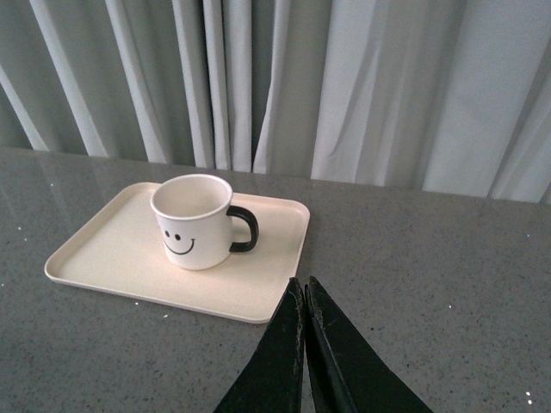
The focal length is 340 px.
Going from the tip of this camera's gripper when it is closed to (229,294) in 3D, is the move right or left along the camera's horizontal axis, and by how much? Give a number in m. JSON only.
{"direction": "left", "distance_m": 0.061}

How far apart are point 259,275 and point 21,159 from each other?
579 millimetres

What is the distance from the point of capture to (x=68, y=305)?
38.1cm

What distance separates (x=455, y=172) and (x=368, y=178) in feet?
0.449

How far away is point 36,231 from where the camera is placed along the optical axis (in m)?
0.489

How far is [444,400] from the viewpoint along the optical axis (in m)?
0.297

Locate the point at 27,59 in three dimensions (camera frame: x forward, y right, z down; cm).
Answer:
(62.2, -45.4, -27.7)

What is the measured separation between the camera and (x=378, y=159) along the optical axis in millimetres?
566

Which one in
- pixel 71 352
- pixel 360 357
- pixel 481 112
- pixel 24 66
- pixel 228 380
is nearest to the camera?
pixel 360 357

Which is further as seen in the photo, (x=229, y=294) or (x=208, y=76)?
(x=208, y=76)

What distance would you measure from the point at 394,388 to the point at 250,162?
0.582 m

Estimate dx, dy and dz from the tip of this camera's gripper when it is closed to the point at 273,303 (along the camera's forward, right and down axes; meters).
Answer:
(0.283, -0.011, 0.081)

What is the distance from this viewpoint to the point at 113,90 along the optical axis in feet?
2.057

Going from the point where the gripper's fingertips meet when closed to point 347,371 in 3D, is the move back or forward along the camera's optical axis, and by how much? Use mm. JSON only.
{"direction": "back", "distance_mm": 36}

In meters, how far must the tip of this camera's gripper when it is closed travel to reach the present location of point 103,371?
0.304

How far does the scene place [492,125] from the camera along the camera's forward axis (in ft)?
1.574

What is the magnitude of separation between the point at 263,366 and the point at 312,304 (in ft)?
0.077

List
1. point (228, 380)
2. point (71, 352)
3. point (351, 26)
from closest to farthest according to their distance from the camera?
point (228, 380), point (71, 352), point (351, 26)

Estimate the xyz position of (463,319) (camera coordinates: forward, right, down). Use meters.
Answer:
(0.367, 0.203, 0.118)

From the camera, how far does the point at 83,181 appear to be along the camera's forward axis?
608mm

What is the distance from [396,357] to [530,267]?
243 millimetres

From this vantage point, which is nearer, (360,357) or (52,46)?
(360,357)

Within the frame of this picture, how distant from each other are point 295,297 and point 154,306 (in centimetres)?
33.7

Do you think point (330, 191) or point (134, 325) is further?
point (330, 191)

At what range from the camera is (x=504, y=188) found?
0.544m

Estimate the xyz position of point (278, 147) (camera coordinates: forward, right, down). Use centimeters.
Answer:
(60.0, 0.5, -11.0)

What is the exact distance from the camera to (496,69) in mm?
437
